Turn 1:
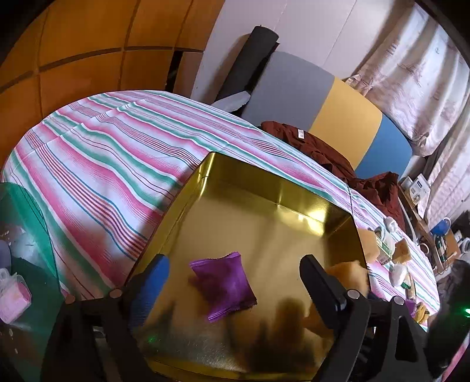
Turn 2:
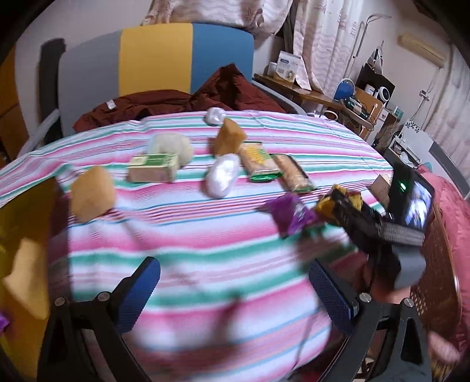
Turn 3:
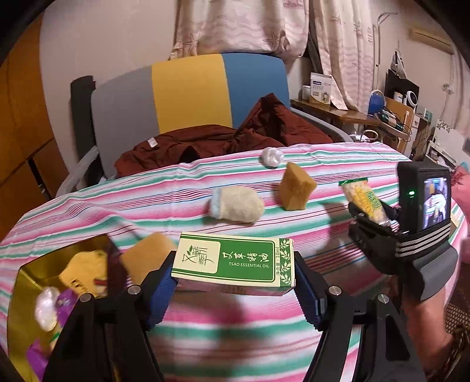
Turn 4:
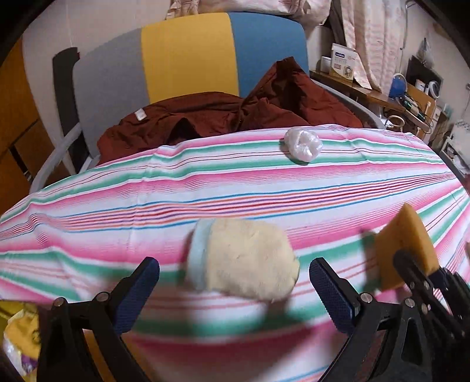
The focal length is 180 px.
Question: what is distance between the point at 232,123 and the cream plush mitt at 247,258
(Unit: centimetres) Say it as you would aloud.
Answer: Sixty-one centimetres

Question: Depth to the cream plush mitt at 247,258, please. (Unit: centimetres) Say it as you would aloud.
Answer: Eleven centimetres

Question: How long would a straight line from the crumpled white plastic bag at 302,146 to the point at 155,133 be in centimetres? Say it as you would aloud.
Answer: Fifty-one centimetres

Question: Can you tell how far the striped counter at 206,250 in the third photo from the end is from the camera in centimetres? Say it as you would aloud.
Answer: Nineteen centimetres

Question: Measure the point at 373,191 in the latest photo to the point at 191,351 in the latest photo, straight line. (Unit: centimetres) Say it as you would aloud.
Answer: Twenty-eight centimetres

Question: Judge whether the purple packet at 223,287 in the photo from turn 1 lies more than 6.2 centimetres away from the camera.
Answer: Yes

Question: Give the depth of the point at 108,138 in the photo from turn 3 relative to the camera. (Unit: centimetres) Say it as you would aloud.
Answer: Seventy-four centimetres

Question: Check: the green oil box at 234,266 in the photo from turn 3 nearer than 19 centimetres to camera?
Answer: Yes

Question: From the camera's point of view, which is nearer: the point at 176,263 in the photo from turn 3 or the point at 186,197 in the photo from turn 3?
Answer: The point at 176,263 in the photo from turn 3

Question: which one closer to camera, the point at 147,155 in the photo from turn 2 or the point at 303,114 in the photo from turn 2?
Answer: The point at 147,155 in the photo from turn 2

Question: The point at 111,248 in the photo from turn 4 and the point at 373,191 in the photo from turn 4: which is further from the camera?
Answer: The point at 373,191 in the photo from turn 4

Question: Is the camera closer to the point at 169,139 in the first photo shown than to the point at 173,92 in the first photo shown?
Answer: Yes

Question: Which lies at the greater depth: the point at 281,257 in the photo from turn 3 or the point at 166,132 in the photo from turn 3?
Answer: The point at 166,132 in the photo from turn 3

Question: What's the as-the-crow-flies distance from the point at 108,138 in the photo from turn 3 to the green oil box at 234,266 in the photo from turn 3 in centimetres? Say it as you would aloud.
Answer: One hundred centimetres

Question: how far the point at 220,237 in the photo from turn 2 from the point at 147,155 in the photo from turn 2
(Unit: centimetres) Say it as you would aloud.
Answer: Sixteen centimetres

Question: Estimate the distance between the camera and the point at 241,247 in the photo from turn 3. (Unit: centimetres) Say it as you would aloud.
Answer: Ten centimetres

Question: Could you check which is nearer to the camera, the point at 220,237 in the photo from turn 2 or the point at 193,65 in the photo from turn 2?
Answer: The point at 220,237 in the photo from turn 2

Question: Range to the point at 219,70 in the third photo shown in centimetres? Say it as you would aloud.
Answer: Seventy-four centimetres

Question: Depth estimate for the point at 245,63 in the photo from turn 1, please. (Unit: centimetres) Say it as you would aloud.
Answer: Eighty-three centimetres

